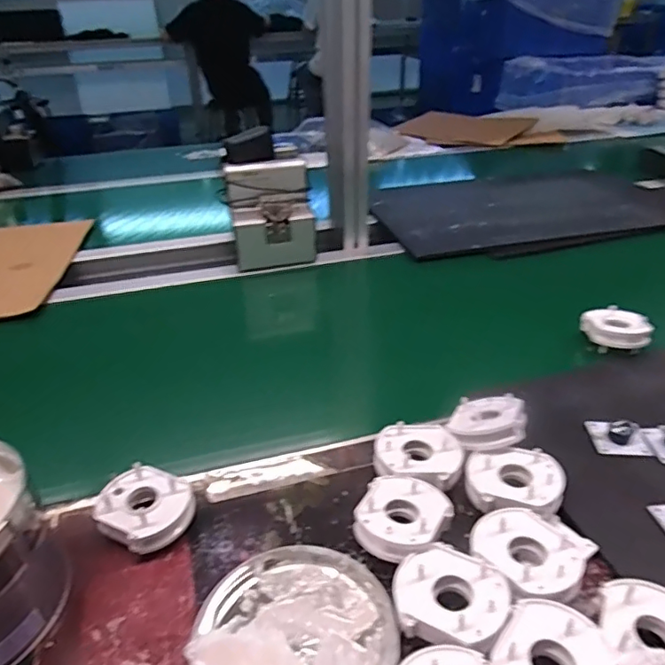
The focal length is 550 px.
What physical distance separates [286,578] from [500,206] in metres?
0.86

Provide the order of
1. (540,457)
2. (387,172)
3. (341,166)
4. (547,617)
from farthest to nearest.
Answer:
(387,172)
(341,166)
(540,457)
(547,617)

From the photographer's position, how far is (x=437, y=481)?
44.0cm

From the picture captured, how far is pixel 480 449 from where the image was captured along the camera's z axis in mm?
461

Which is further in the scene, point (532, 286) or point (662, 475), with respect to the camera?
point (532, 286)

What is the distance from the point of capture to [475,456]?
0.45 meters

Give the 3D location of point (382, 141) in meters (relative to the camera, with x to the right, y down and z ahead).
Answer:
(0.135, -0.516, 1.493)

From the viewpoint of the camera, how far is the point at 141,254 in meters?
0.95

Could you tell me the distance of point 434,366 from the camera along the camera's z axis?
1079 millimetres

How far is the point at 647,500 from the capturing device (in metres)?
0.44

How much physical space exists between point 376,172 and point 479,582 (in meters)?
1.08

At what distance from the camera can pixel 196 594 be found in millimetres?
391

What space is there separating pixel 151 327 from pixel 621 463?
0.66 meters

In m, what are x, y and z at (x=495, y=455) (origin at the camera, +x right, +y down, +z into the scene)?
(0.133, 0.101, 0.453)

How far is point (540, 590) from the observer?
35.2 centimetres

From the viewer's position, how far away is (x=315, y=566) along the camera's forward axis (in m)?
0.41

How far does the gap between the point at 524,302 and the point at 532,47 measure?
184.2 centimetres

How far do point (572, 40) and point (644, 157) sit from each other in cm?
137.4

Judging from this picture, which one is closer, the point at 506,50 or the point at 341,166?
the point at 341,166

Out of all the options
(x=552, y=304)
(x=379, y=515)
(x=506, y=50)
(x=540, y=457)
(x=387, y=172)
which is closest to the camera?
(x=379, y=515)

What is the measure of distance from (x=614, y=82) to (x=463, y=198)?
3.960ft

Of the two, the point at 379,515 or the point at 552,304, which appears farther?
the point at 552,304

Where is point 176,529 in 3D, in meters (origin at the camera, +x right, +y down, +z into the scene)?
(-0.117, 0.148, 0.415)
